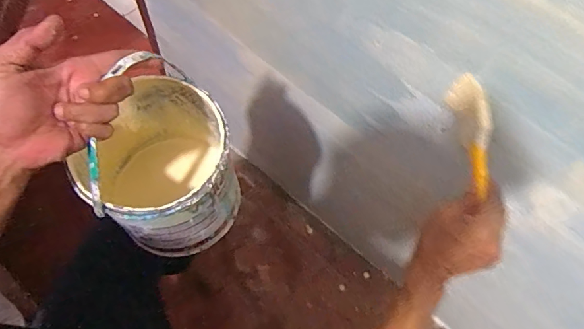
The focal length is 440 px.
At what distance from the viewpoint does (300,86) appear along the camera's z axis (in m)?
0.829

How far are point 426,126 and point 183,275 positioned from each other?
80.3 cm

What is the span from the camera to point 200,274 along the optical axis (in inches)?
47.24

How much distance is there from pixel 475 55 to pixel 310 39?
0.994 ft

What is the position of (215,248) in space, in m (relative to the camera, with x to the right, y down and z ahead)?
(-0.212, 0.232, 1.227)

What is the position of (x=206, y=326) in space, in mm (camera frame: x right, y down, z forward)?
(-222, 421, 1146)

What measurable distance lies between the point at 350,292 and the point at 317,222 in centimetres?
20.6

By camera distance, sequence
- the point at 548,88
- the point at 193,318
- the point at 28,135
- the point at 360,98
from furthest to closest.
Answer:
the point at 193,318
the point at 360,98
the point at 548,88
the point at 28,135

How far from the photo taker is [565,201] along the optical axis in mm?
583

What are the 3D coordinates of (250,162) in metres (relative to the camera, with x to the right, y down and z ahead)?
(-0.117, -0.005, 1.234)

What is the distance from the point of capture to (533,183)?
0.608 meters

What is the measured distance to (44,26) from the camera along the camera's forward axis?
0.341 meters

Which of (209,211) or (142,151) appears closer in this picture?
(209,211)

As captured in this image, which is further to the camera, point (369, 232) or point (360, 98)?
point (369, 232)

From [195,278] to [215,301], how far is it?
0.083 metres

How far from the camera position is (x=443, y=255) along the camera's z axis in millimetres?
487

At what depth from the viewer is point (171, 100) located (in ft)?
1.847

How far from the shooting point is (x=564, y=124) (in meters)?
0.515

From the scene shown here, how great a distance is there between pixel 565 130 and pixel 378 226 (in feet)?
2.297

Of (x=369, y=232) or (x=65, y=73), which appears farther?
(x=369, y=232)

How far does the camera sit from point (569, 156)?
538 mm

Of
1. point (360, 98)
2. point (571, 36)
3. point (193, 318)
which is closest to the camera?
point (571, 36)

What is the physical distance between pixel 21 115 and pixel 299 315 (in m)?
0.927
